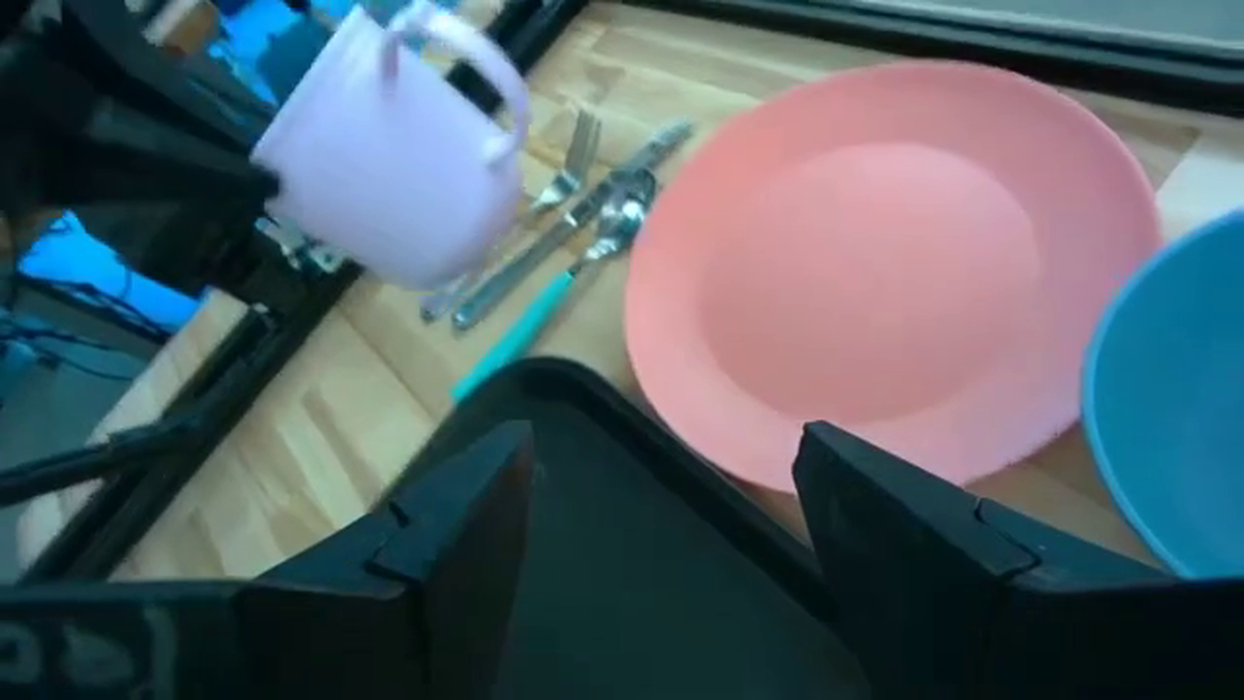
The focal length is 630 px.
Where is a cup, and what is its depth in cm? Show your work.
Location: (391, 158)
Opposite edges: (304, 80), (516, 207)
Apparent size = √((516 − 304)² + (207 − 80)²) = 247 px
Actual size ≈ 9.0 cm
Distance from the camera = focal length × actual size ÷ apparent size = 630 × 9.0 ÷ 247 = 23.0 cm
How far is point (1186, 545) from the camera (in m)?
0.211
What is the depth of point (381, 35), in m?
0.216
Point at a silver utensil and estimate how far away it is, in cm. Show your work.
Location: (671, 137)
Opposite edges: (453, 325), (687, 123)
Apparent size = √((687 − 453)² + (325 − 123)²) = 309 px
Actual size ≈ 21.5 cm
Distance from the camera = focal length × actual size ÷ apparent size = 630 × 21.5 ÷ 309 = 43.8 cm
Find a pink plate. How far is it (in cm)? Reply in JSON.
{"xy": [900, 232], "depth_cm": 32.8}
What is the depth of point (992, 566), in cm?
6.2
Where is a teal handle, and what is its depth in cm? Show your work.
Location: (519, 337)
Opposite edges: (464, 398), (574, 278)
Apparent size = √((574 − 464)² + (398 − 278)²) = 163 px
Actual size ≈ 10.4 cm
Distance from the camera = focal length × actual size ÷ apparent size = 630 × 10.4 ÷ 163 = 40.2 cm
